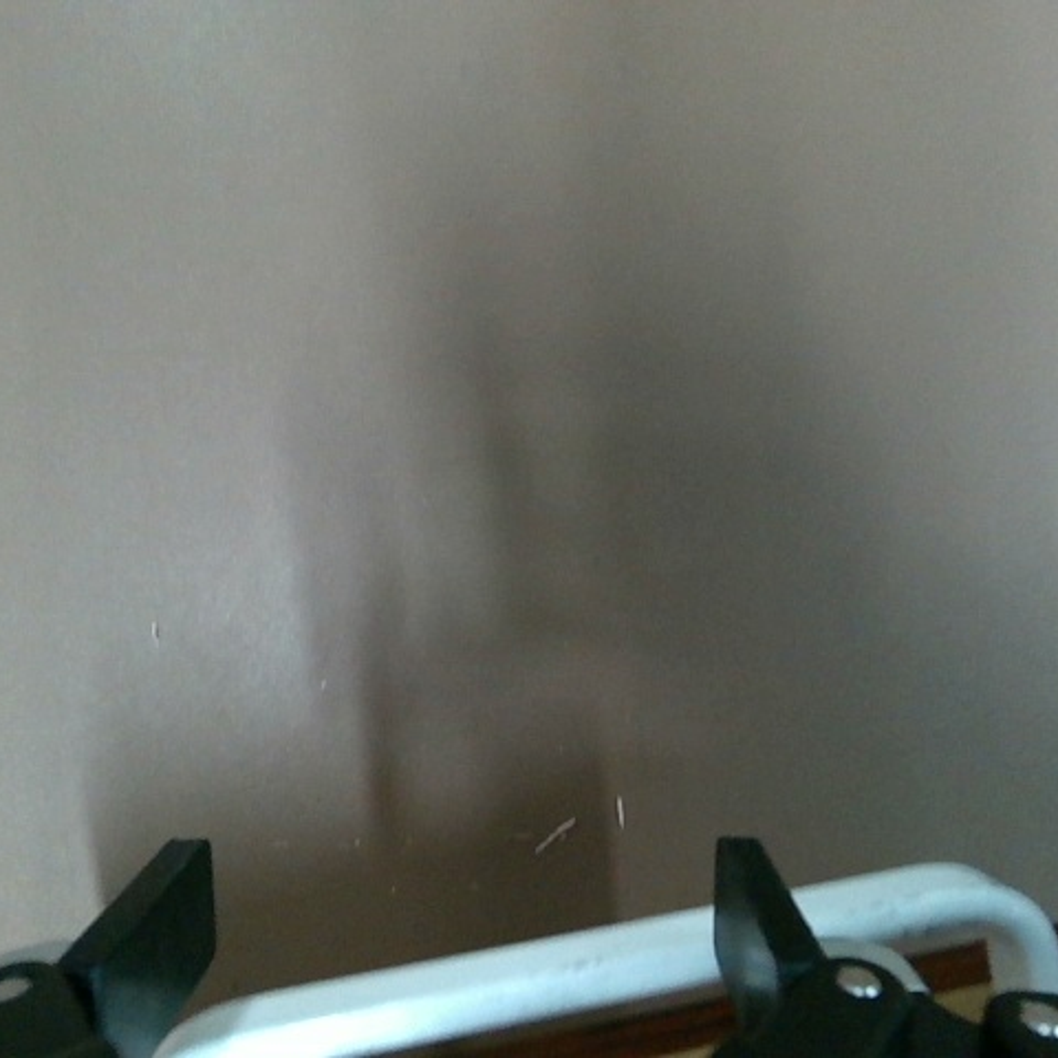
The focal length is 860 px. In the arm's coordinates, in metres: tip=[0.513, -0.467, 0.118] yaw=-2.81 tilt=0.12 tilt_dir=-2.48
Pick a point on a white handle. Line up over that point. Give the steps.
White handle: pixel (686, 946)
Going straight down, the gripper lands at: (446, 703)
Error right in the picture ≈ 0.041 m
Error up in the picture ≈ -0.014 m
Picture right, in the arm's axes = (cos(yaw), sin(yaw)) = (cos(-2.81), sin(-2.81)) = (-0.946, -0.326)
Picture up, in the arm's axes = (-sin(yaw), cos(yaw)) = (0.326, -0.946)
Move = error right × picture right + error up × picture up = 0.041 × (-0.946, -0.326) + (-0.014) × (0.326, -0.946) = (-0.043, 0.000) m
Target = tip + move = (0.513, -0.467) + (-0.043, 0.000) = (0.470, -0.467) m
Distance to move = √((-0.043)² + 0.000²) = 0.043 m
Lined up before moving (within 0.02 m)? 0.043 ≥ 0.02, so no
